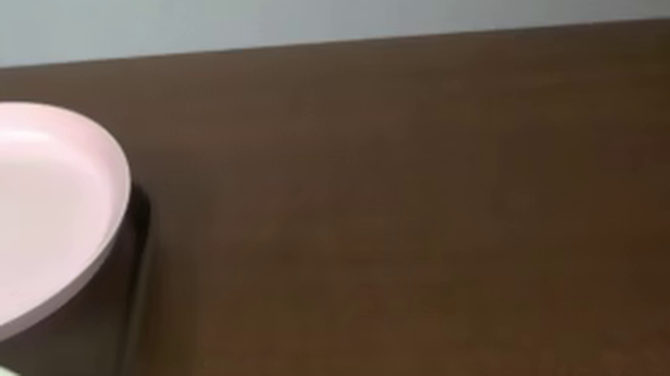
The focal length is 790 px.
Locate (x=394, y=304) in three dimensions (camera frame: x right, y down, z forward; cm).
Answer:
(2.5, 5.2, 36.6)

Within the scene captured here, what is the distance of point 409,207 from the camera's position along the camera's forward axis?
0.43 metres

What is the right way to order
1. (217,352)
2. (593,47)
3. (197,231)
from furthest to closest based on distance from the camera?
(593,47)
(197,231)
(217,352)

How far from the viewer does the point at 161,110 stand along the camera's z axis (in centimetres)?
53.2

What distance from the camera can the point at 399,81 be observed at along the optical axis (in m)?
0.55

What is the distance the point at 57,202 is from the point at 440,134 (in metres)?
0.23

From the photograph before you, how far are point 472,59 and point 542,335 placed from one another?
0.907 feet

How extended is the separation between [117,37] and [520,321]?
1.274 ft

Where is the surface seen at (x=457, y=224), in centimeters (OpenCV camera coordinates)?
(5.9, 1.8, 41.5)

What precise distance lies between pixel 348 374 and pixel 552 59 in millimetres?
326

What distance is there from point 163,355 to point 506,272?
161 millimetres

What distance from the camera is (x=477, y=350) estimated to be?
34.2cm

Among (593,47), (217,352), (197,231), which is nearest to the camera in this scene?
(217,352)

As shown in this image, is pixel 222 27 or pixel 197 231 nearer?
pixel 197 231

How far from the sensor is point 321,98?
0.54 m

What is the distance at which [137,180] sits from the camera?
1.497ft

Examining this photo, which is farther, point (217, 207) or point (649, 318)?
point (217, 207)

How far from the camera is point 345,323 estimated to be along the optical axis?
14.00 inches

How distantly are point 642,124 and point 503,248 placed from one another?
15.2cm

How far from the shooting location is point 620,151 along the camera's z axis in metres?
0.47

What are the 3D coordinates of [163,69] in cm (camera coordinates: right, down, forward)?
(-13.1, -9.1, 58.6)

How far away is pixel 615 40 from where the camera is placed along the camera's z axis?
595mm
